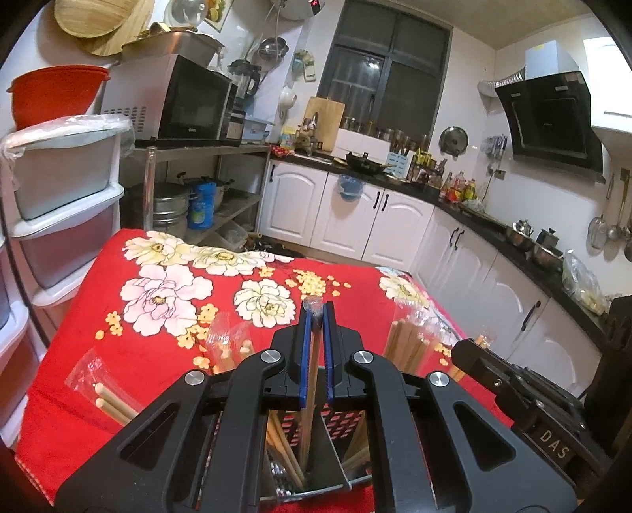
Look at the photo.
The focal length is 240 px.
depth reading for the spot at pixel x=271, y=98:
1624mm.
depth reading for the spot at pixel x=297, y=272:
510mm.
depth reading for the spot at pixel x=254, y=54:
1355mm.
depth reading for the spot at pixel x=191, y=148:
672mm.
